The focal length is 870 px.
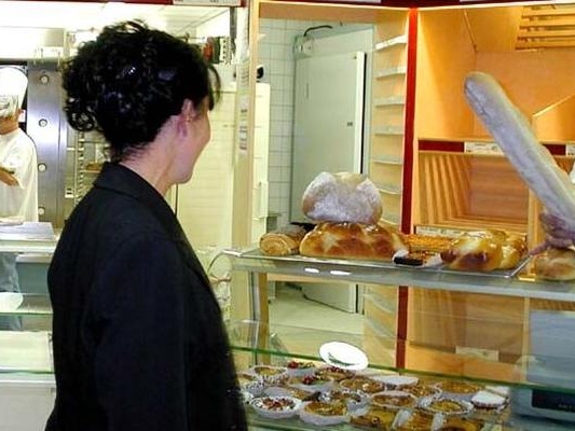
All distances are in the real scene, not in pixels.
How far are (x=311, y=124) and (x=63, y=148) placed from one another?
2675 mm

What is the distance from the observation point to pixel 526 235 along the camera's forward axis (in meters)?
3.91

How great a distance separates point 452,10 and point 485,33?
36 centimetres

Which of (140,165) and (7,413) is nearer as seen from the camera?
(140,165)

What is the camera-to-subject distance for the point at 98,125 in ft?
4.05

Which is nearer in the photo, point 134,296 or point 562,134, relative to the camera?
point 134,296

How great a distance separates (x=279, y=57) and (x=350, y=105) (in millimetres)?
1056

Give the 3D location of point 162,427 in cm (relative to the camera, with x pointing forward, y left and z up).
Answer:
(112, 16, -27)

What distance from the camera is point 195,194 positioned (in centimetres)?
508

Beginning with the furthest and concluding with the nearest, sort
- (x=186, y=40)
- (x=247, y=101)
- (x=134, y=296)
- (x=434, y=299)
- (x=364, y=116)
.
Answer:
(x=364, y=116) > (x=247, y=101) > (x=434, y=299) > (x=186, y=40) > (x=134, y=296)

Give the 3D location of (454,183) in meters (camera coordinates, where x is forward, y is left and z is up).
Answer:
(4.59, -0.88, 0.17)

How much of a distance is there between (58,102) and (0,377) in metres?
3.25

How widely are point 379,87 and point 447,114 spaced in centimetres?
38

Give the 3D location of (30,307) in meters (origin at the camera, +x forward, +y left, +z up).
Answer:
(2.05, 0.61, -0.22)

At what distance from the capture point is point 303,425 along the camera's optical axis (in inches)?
69.5

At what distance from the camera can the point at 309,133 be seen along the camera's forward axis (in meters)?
7.42

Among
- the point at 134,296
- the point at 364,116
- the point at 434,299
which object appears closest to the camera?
the point at 134,296

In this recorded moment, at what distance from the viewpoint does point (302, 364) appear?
2.00 metres

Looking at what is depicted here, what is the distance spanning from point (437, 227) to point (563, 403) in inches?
102

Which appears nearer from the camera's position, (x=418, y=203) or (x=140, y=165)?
(x=140, y=165)

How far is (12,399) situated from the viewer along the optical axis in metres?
2.17

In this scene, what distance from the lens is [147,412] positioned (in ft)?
3.65

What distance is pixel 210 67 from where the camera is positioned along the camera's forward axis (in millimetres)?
1307
